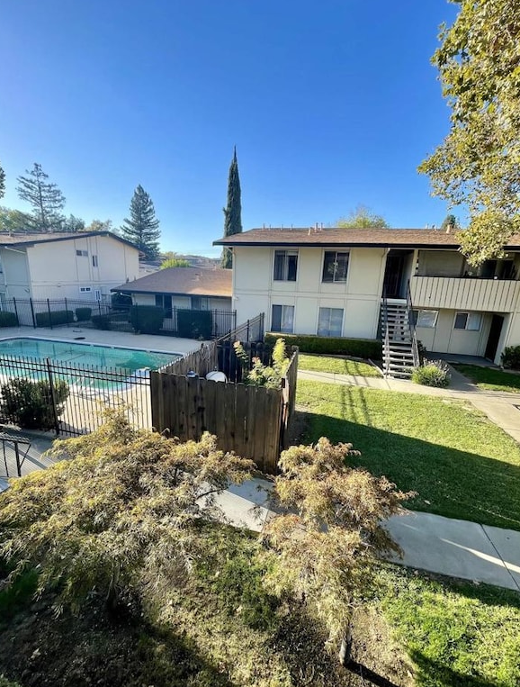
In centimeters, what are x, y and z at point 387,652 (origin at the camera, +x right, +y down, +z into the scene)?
(123, 299, 288)

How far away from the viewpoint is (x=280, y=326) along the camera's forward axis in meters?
17.9

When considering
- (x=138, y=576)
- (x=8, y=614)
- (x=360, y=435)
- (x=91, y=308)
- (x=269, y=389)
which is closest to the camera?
(x=138, y=576)

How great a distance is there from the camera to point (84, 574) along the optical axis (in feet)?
7.48

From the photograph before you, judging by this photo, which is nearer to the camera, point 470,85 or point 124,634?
point 124,634

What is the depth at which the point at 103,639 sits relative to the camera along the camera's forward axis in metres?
2.88

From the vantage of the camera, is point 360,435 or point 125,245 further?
point 125,245

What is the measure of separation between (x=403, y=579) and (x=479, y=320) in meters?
16.9

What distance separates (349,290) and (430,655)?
50.3 feet

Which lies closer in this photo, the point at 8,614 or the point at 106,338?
the point at 8,614

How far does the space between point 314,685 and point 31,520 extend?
2.92 metres

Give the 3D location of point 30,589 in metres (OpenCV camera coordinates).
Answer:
(-2.70, 2.89, 3.43)

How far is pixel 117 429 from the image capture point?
372 cm

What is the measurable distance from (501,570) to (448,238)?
16.1 metres

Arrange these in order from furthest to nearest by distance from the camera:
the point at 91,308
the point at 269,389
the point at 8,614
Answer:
the point at 91,308 > the point at 269,389 > the point at 8,614

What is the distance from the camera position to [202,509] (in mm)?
2985

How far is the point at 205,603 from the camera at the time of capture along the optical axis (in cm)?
329

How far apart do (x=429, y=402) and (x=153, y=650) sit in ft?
32.9

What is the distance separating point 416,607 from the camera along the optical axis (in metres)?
3.34

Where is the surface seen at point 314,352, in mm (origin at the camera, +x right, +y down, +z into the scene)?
(2867, 496, 16348)

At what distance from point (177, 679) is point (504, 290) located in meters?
17.8

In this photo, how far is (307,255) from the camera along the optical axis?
662 inches

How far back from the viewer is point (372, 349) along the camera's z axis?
15671mm
